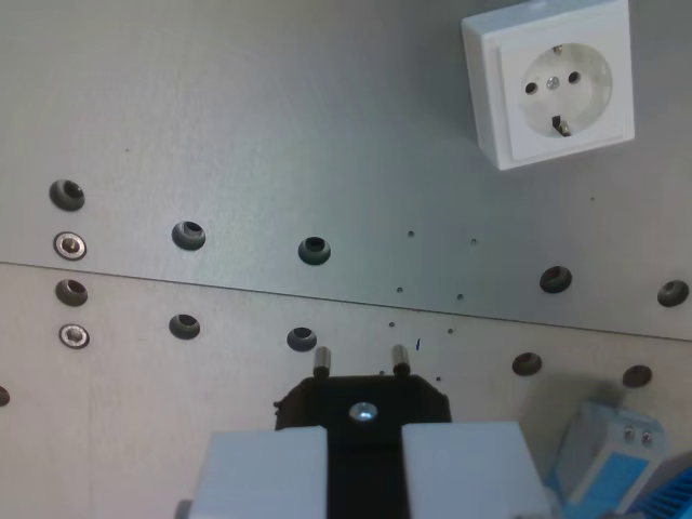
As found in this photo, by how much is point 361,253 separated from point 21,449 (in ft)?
0.873

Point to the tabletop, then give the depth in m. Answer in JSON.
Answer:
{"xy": [270, 119], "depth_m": 0.336}

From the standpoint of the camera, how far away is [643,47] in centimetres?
32.1

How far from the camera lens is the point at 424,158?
13.62 inches

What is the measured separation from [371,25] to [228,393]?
0.778ft

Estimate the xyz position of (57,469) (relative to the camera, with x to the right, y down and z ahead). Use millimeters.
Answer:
(-196, 137, 444)

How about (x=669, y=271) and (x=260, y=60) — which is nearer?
(x=260, y=60)

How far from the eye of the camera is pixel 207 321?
1.286 ft

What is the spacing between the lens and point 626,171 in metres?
0.350

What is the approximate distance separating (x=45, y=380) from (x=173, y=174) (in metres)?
0.165

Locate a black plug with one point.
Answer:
(362, 401)

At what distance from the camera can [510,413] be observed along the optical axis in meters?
0.427

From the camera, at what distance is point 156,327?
1.292 feet

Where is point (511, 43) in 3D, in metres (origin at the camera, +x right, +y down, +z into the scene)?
(0.067, -0.092, 0.273)

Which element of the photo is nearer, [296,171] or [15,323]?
[296,171]

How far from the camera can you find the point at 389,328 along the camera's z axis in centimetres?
39.5

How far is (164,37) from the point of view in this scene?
0.319 metres

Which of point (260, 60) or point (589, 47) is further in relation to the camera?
point (260, 60)

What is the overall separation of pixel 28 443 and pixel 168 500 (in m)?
0.099
